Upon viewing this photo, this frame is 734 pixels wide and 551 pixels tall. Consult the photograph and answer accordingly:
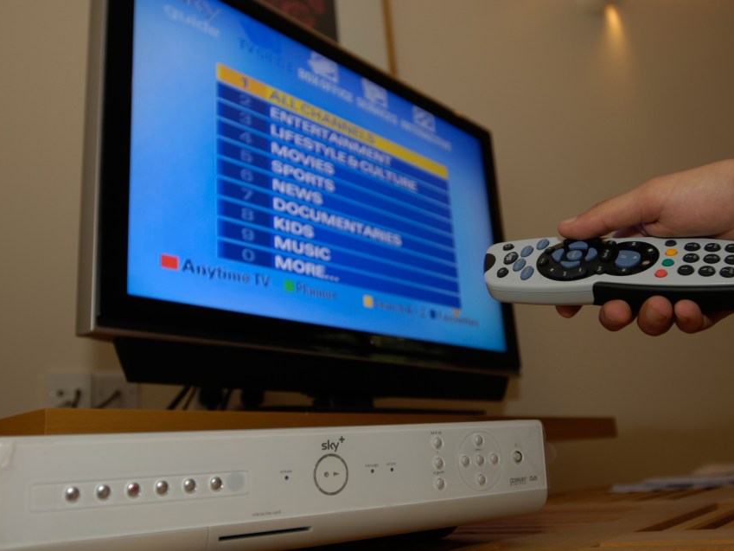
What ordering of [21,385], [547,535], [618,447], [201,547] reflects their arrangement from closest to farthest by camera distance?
[201,547] < [547,535] < [21,385] < [618,447]

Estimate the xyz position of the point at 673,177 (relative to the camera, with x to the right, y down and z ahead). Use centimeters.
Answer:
(29, -9, 70)

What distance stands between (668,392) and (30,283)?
4.07 ft

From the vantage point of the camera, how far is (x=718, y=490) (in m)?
1.05

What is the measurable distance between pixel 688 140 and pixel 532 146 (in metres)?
0.40

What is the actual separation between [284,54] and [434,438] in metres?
0.60

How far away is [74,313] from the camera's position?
1.05 metres

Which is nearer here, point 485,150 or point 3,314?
point 3,314

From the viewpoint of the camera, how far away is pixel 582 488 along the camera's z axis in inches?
57.8

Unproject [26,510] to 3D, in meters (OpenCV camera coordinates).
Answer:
(-0.16, 0.11, 0.37)

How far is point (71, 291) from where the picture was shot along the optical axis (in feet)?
3.42

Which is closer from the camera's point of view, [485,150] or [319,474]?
[319,474]

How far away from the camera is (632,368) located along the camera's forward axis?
1566 mm

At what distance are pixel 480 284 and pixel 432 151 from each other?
219 mm

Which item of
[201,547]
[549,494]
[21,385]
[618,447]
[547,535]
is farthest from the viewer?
[618,447]

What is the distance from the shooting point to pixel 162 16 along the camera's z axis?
0.82 metres

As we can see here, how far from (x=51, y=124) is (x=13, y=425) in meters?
0.69

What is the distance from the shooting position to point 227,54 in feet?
2.87

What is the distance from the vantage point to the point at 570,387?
1523mm

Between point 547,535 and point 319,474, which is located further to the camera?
point 547,535

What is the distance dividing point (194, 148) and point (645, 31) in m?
1.42

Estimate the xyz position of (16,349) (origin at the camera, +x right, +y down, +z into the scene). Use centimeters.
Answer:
(-45, 9, 97)

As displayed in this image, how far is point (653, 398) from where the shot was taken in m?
1.56
